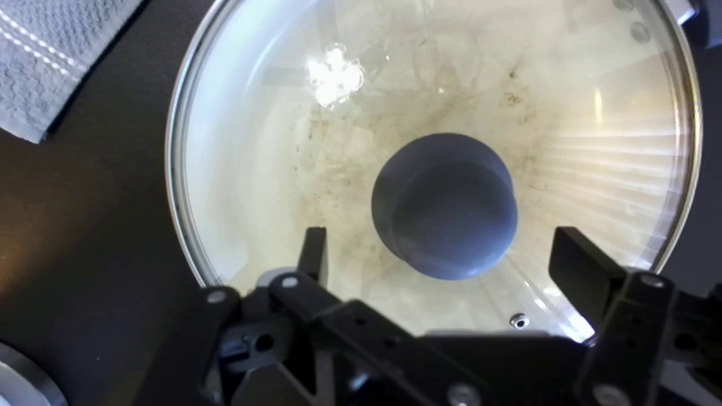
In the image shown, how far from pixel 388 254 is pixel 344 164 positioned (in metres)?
0.07

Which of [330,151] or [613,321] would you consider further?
[330,151]

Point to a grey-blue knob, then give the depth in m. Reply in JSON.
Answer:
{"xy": [445, 215], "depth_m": 0.168}

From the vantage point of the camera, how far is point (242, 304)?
0.11 metres

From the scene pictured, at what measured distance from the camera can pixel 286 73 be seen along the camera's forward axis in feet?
0.84

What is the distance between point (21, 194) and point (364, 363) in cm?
30.7

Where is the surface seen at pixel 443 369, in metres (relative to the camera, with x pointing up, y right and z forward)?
(-0.030, 0.015, 0.075)

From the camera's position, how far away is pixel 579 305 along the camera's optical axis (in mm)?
141

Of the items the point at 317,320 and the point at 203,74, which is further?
the point at 203,74

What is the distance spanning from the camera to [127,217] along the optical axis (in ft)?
0.94

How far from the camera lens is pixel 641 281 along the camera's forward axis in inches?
4.63

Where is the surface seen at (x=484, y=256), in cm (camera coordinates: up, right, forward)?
(-2.2, 5.1, 17.1)

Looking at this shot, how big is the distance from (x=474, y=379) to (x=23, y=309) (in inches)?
14.12

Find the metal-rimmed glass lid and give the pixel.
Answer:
[440,110]

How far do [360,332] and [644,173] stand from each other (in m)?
0.21

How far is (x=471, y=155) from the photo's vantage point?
172mm

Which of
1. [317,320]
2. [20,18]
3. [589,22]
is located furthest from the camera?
[20,18]

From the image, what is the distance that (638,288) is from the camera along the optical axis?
0.11m

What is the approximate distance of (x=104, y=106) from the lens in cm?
26.5
